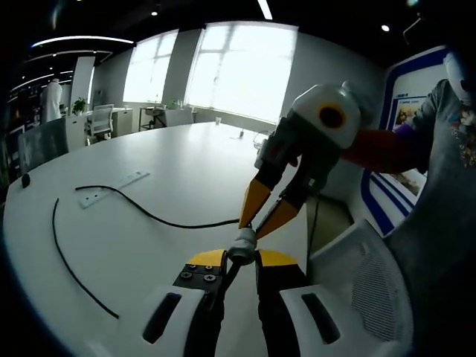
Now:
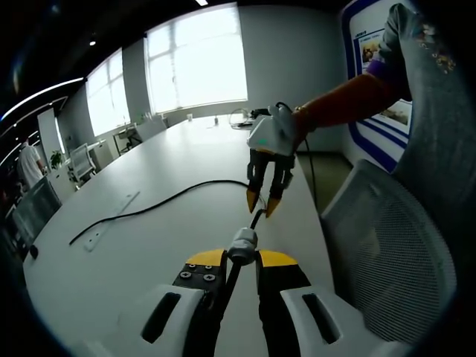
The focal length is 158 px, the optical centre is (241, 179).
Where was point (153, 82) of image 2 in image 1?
[196, 74]
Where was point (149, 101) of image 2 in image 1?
[186, 91]
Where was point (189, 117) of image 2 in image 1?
[217, 121]
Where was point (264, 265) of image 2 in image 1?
on the gripper
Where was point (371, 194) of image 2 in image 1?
[361, 252]
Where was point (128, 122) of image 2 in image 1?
[159, 101]
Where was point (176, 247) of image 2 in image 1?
[167, 238]
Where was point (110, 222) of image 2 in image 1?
[110, 192]
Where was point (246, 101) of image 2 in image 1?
[275, 125]
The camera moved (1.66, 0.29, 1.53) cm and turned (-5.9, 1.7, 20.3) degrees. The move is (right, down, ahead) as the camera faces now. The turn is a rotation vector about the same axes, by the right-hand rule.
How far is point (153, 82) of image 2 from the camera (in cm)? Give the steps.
In image 1: (196, 74)
Lens distortion: too large to triangulate
Estimated depth ≈ 228.3 cm
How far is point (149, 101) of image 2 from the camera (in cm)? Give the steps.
In image 1: (186, 91)
Lens distortion: too large to triangulate
Estimated depth ≈ 245.1 cm
